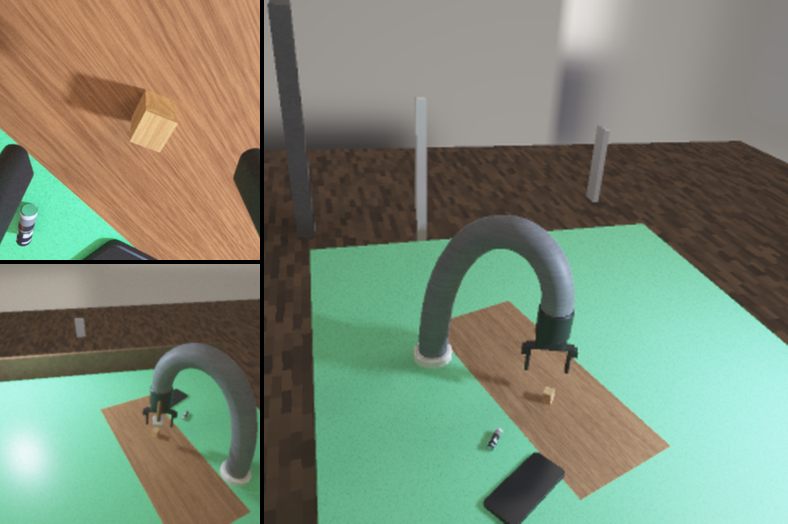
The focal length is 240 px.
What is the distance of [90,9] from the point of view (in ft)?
0.430

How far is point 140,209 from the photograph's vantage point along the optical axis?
0.220 m

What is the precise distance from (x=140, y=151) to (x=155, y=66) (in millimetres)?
65

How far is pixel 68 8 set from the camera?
0.131m

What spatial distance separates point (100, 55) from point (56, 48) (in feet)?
0.086

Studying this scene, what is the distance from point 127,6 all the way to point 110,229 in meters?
0.198

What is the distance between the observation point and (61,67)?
0.150 m

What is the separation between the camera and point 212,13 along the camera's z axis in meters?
0.130

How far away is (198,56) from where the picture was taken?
0.142 meters

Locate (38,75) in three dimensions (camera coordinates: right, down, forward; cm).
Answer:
(-5.8, -3.4, 15.3)

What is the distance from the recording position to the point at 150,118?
0.134 meters

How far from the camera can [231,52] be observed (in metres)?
0.140

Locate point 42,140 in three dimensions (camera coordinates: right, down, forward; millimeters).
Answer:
(-65, 8, 182)

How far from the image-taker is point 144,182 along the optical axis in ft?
0.659

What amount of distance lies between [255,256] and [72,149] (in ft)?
0.717

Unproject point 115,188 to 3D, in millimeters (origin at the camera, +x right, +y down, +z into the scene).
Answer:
(-12, 49, 206)
